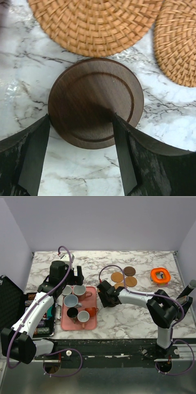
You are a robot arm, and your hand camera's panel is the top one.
> Quick one: is the dark brown coaster located at (x=95, y=102) under 65 mm wide?
No
